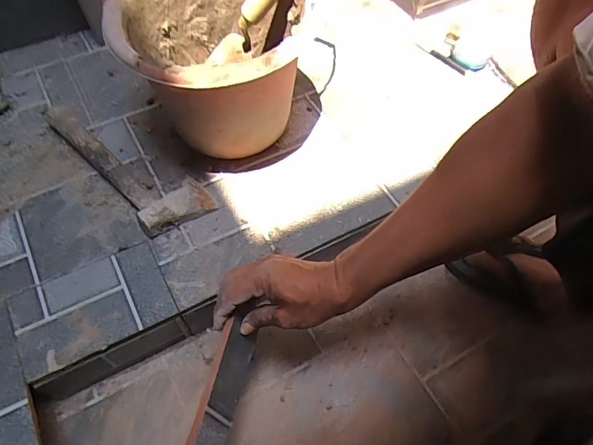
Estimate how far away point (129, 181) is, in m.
0.637
